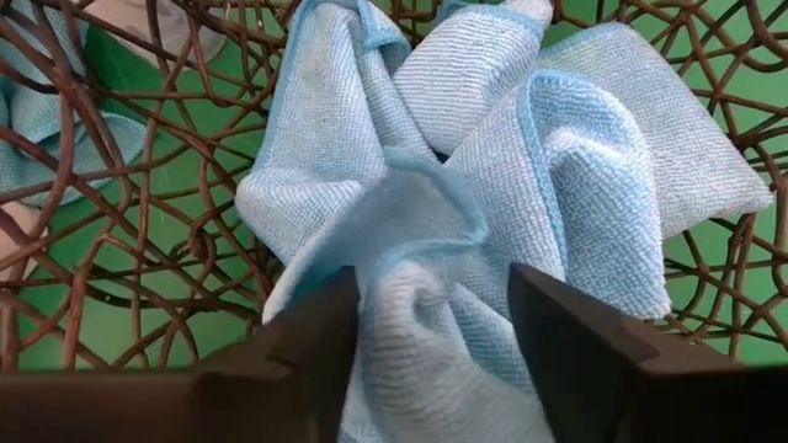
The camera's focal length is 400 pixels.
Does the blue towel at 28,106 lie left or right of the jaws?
left

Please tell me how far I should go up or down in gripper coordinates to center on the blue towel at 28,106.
up: 4.0 cm

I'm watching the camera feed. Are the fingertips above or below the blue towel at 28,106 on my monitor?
below

